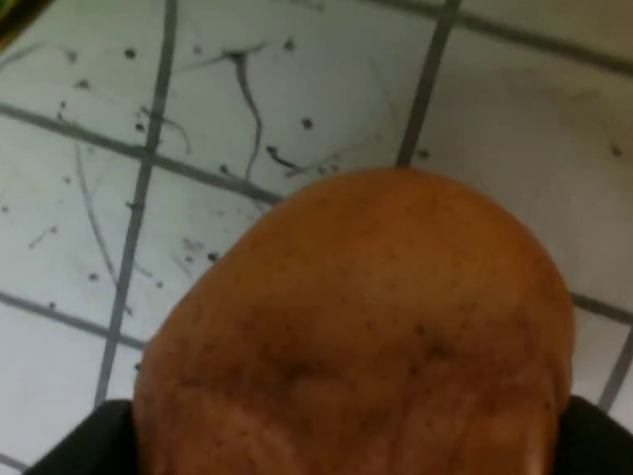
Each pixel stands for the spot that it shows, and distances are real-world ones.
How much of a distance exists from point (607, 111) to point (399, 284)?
5.3 cm

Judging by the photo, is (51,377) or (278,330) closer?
(278,330)

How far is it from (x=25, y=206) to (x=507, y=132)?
95mm

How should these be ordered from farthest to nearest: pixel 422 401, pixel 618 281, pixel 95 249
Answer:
pixel 95 249
pixel 618 281
pixel 422 401

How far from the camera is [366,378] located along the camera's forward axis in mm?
91

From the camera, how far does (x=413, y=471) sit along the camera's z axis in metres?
0.089

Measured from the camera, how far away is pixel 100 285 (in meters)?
0.153

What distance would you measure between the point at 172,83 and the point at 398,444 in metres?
0.081

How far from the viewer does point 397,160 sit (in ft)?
0.434

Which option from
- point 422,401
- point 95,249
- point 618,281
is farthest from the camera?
point 95,249

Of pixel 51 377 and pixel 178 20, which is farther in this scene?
pixel 51 377

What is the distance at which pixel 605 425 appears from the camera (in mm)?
101

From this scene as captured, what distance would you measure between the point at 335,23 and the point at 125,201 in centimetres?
5.3

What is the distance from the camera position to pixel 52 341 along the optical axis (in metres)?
0.159

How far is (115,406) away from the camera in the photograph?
11.3 cm

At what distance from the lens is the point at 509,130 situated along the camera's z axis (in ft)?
0.414

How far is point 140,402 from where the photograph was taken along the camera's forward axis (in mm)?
105

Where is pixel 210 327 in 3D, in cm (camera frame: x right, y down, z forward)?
(-1.4, 1.2, 9.8)

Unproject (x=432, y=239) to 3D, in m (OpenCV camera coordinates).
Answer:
(0.015, 0.000, 0.097)

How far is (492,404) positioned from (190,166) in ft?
0.247

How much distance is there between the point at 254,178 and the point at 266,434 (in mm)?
60

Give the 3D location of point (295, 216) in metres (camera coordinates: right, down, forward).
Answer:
(-0.003, -0.003, 0.102)
